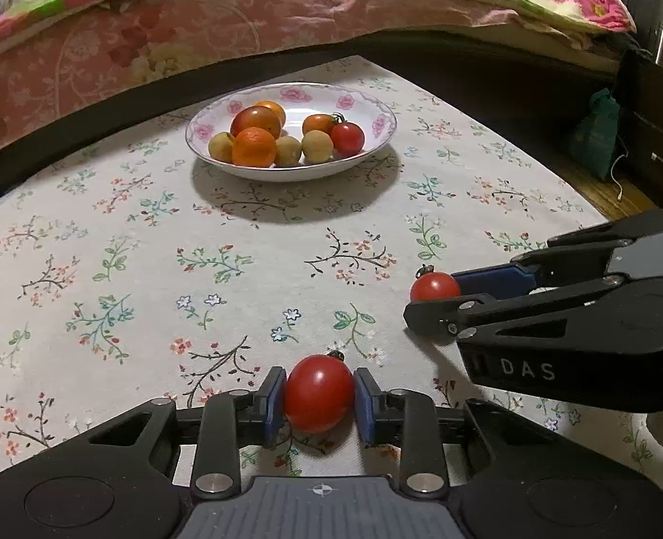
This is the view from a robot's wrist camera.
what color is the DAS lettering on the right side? light grey or white
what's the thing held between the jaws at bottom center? a small red tomato
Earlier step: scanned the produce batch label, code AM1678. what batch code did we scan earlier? The batch code scanned earlier was AM1678.
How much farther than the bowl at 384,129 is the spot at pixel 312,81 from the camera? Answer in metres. 0.132 m
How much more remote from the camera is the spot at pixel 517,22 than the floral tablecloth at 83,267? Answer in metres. 0.306 m
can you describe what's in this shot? Two black grippers hold small red tomatoes over a floral tablecloth, with a shallow bowl of mixed small fruit behind them.
